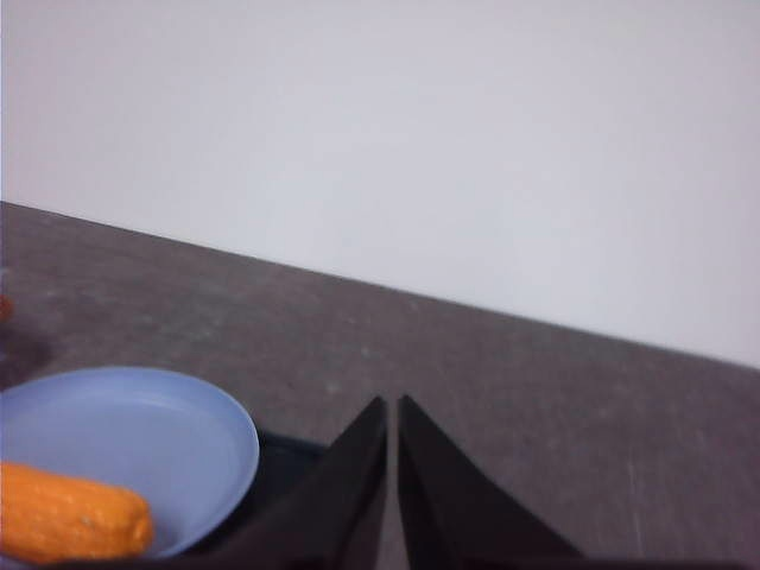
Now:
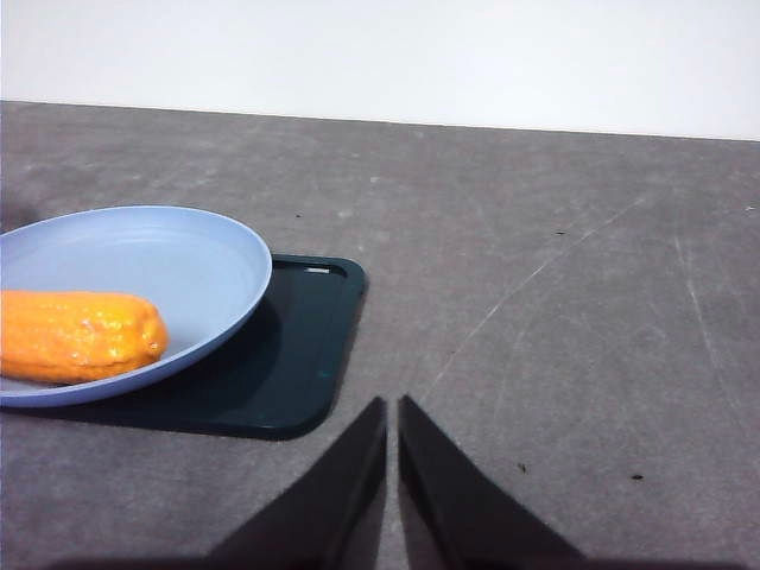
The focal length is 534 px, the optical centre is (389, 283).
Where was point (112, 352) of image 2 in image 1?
[102, 551]
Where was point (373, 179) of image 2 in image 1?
[364, 352]
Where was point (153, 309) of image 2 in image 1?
[146, 506]
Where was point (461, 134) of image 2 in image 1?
[450, 310]
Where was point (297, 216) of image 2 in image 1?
[289, 386]
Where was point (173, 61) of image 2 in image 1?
[204, 204]
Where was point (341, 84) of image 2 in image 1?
[349, 248]
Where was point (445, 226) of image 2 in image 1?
hidden
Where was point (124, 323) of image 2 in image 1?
[118, 525]
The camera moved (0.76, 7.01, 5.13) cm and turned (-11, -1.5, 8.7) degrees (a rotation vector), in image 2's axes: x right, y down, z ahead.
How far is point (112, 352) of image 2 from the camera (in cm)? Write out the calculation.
Same point in image 1: (102, 551)
Lens distortion: small
With the camera's turn undone = (102, 551) rotated by (11, 1.5, -8.7) degrees = (173, 465)
Disparity in y = 465 − 352 = 113 px
Pixels from centre = 465 − 283 = 182 px
Depth = (focal length × move down − pixels from centre × move ahead) ÷ disparity = (534 × 7.01 − 182 × 5.13) ÷ 113 = (3743.34 − 933.66) ÷ 113 = 2809.68 ÷ 113 = 24.9 cm
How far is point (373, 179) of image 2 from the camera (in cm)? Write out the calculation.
Same point in image 1: (364, 352)
Lens distortion: small
With the camera's turn undone = (364, 352) rotated by (11, 1.5, -8.7) degrees = (381, 251)
Disparity in y = 251 − 179 = 72 px
Pixels from centre = 251 − 283 = -32 px
Depth = (focal length × move down − pixels from centre × move ahead) ÷ disparity = (534 × 7.01 − (-32) × 5.13) ÷ 72 = (3743.34 − (-164.16)) ÷ 72 = 3907.5 ÷ 72 = 54.3 cm
